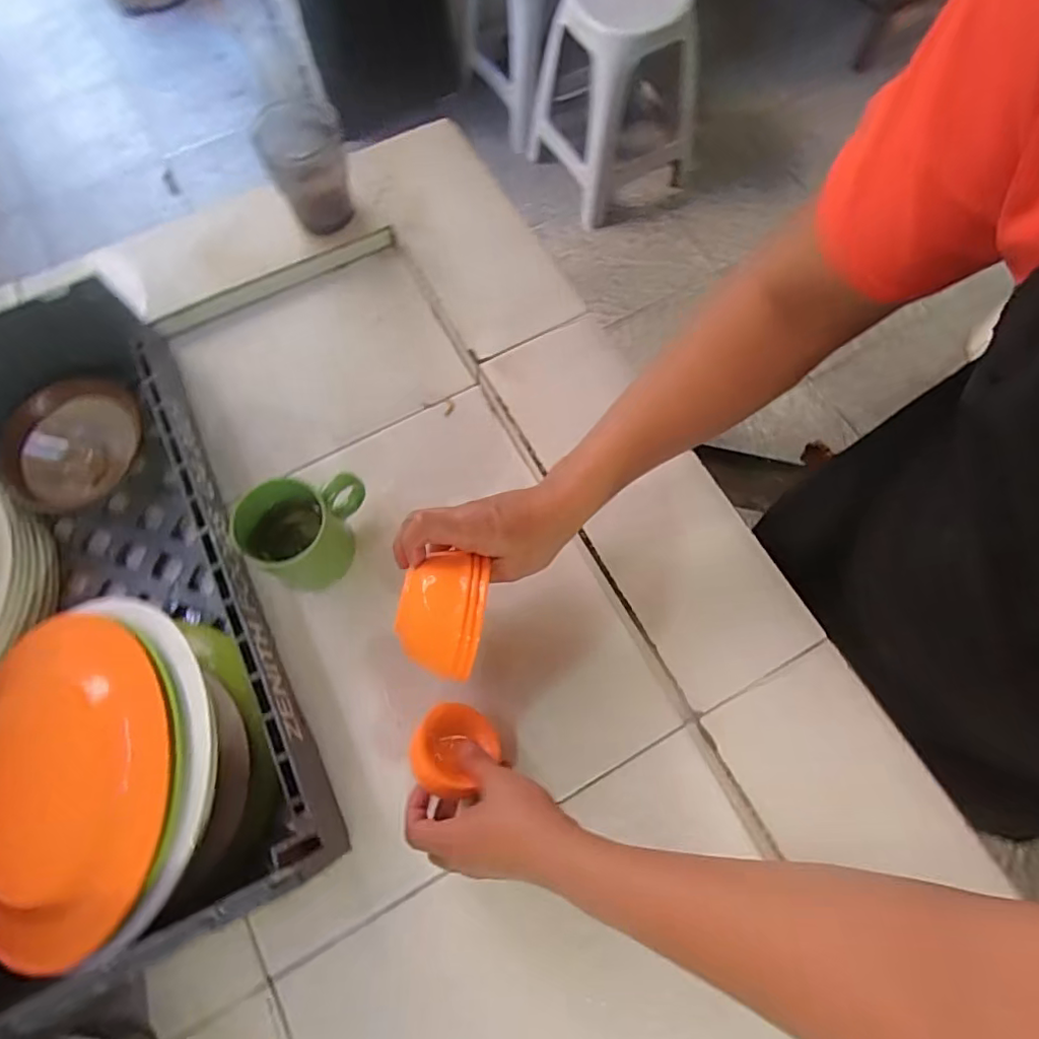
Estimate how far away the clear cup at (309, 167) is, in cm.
64.4
